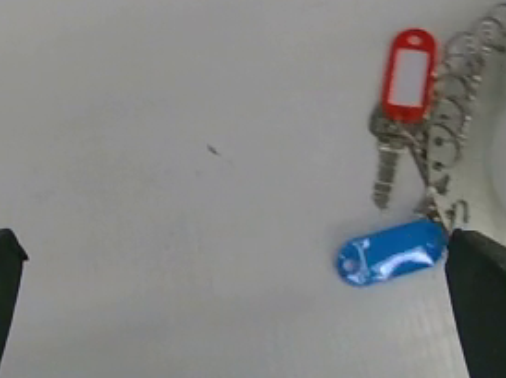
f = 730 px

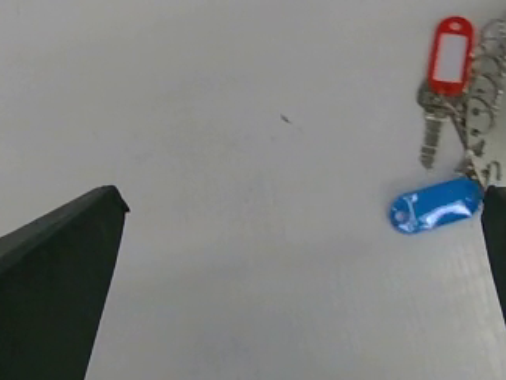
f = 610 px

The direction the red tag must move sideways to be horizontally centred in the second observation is left.
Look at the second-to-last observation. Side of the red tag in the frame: right.
